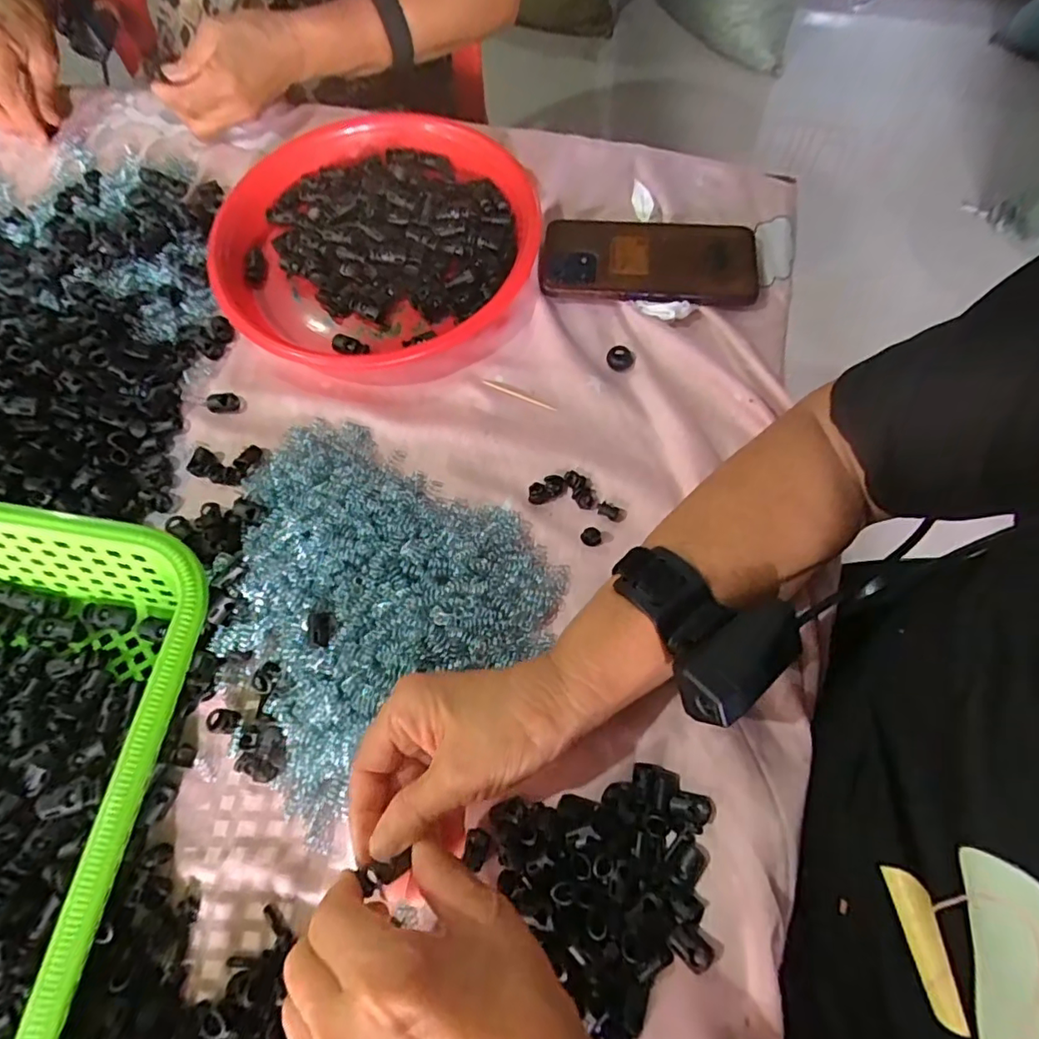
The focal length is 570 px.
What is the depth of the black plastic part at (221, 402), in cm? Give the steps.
Edges: (204, 404), (242, 403)
True span across the view ≈ 2.8 cm
Apparent span = √((242 - 204)² + (404 - 403)²) = 38 px
Distance = focal length × true span / apparent span = 570 × 2.8 / 38 = 42.0 cm
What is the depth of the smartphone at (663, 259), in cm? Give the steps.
Edges: (538, 260), (758, 269)
True span across the view ≈ 17.4 cm
Apparent span = √((758 - 538)² + (269 - 260)²) = 220 px
Distance = focal length × true span / apparent span = 570 × 17.4 / 220 = 45.1 cm
